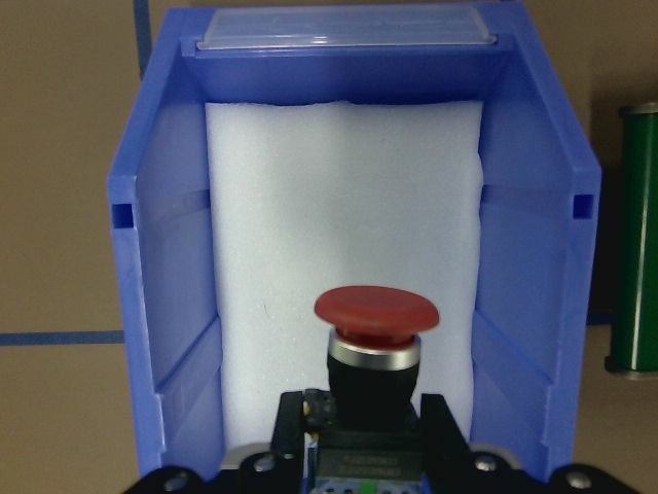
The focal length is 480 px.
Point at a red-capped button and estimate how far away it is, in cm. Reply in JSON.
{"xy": [371, 316], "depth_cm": 13.3}
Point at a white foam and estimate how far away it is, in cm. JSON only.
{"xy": [334, 195], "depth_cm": 30.4}
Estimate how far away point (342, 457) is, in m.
0.134
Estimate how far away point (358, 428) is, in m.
0.136
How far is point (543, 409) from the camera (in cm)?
22.2
